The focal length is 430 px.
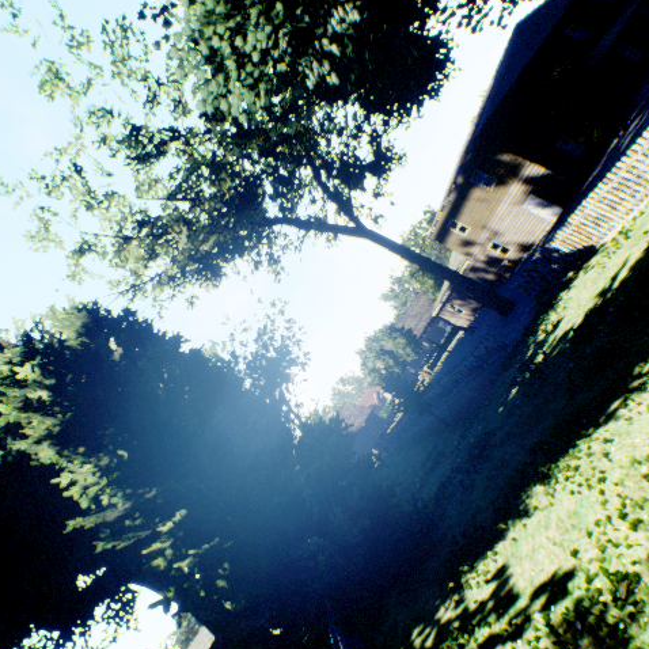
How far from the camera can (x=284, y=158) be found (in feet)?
69.6

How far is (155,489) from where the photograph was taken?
11.5m

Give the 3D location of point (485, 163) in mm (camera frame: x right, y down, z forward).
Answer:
(10234, -10212, 30077)

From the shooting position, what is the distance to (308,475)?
28.7 m

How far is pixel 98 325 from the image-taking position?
2910 cm

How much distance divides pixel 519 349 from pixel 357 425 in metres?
52.8

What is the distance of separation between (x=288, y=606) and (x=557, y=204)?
2798 centimetres

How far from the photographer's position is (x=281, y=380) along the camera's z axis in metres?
40.7

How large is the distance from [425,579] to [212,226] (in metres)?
20.6

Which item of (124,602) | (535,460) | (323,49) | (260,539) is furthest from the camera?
(124,602)

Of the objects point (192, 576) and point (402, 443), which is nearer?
point (192, 576)

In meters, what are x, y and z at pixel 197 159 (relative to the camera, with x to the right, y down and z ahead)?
(-5.50, -6.96, 18.86)

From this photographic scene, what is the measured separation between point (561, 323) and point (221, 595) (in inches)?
502

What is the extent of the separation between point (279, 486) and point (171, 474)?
335cm

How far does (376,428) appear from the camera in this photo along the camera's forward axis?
6681cm

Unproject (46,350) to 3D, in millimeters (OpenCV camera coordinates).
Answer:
(-8608, 845, 12754)

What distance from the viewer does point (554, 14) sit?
34.5 metres

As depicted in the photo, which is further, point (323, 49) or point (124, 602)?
point (124, 602)

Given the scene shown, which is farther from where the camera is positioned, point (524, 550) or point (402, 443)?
point (402, 443)

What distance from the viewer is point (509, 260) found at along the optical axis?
35.2m

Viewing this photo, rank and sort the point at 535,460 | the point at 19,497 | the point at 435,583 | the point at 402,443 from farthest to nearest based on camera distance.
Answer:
the point at 402,443, the point at 19,497, the point at 435,583, the point at 535,460

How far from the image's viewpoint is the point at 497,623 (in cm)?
639

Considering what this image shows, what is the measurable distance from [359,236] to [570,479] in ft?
68.1
